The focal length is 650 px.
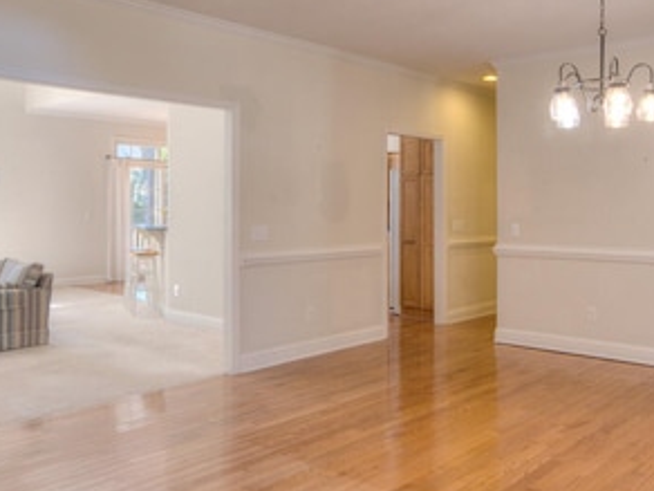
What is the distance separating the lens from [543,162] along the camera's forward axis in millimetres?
6087

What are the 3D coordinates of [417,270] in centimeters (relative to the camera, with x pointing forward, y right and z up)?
(850, 122, -32)

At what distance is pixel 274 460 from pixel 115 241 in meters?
8.89

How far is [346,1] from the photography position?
15.4 feet

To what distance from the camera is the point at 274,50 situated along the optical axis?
230 inches

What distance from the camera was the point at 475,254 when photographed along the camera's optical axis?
7.97 meters

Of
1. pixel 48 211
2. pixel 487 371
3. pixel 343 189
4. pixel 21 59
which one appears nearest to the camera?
pixel 21 59

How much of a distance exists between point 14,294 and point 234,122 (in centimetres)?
285

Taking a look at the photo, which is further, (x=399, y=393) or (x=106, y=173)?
(x=106, y=173)

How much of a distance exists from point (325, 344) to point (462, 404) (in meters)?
2.06

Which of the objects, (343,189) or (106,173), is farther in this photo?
(106,173)

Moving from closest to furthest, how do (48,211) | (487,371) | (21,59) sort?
(21,59), (487,371), (48,211)

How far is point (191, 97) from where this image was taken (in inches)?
209

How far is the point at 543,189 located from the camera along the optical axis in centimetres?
610

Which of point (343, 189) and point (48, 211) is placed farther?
point (48, 211)

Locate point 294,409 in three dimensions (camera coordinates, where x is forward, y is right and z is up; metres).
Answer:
(4.57, -0.20, -1.12)

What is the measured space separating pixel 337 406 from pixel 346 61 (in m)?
3.44

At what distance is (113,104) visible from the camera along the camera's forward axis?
1020 centimetres

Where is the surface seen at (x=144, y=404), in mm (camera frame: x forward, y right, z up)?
(4832, -1244, -1112)

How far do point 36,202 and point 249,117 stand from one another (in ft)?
21.2

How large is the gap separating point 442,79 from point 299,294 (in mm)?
3076

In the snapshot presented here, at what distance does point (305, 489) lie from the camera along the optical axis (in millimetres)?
3255

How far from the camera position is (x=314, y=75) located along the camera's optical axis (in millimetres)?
6150
